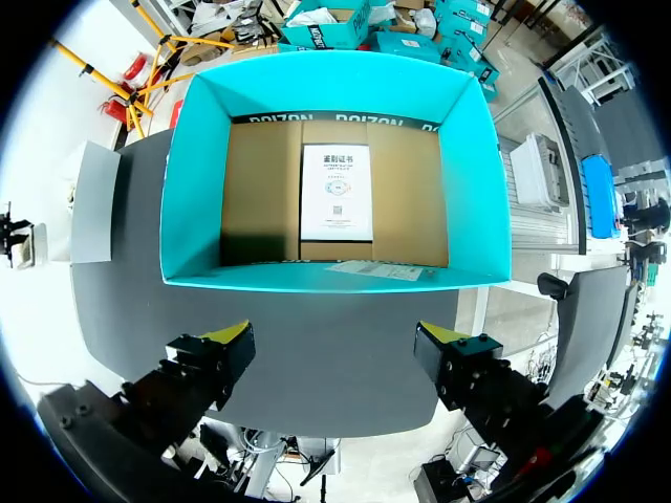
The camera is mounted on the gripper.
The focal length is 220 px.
[request] For this image, determine the depth of the teal shoebox at (190, 189). Give it in inches. Roughly is fine.
[reply] 9
[request] From the camera, how far is the spot at pixel (450, 348) (inches)? Roughly is fine.
[reply] 3
[request] Quick one: depth of the spot at pixel (172, 108) (inches)? Roughly is fine.
[reply] 41
[request] What's the depth to the spot at pixel (254, 157) (inches)? Roughly is fine.
[reply] 13
[request] What's the depth of the spot at pixel (325, 352) in this frame (inches)? Roughly is fine.
[reply] 14
[request] Where along the depth axis is the spot at pixel (235, 88), counting from the camera (inches)? Roughly is fine.
[reply] 9
[request] More than 1.2 in between the camera and the spot at pixel (182, 354)? Return a boolean.
[reply] true
